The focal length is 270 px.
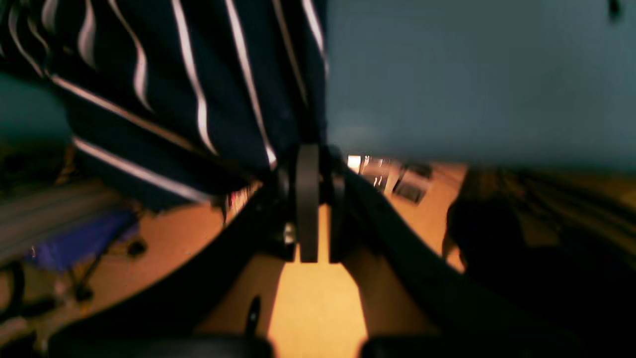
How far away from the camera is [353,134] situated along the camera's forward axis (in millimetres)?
179

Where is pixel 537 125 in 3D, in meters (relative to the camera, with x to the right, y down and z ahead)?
(0.135, -0.033, 0.166)

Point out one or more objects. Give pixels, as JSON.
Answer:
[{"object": "t-shirt", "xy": [198, 99]}]

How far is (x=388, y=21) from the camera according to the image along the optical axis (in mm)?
163

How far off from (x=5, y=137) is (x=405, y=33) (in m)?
0.313

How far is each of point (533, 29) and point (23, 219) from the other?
0.500 metres

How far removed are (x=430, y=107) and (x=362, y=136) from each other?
45 millimetres

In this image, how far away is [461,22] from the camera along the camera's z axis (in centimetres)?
15.9

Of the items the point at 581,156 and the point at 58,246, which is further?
the point at 58,246

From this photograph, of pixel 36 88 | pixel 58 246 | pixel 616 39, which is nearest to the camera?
pixel 616 39

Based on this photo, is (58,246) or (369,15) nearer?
(369,15)

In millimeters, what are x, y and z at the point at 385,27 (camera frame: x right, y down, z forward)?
(40, -92, 164)

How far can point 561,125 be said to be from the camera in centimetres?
16.5

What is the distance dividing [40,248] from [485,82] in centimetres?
48.4

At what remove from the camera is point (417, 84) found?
0.169 meters

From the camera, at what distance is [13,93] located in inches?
7.89

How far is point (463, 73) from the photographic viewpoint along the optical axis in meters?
0.164

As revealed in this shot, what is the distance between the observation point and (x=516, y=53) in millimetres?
159
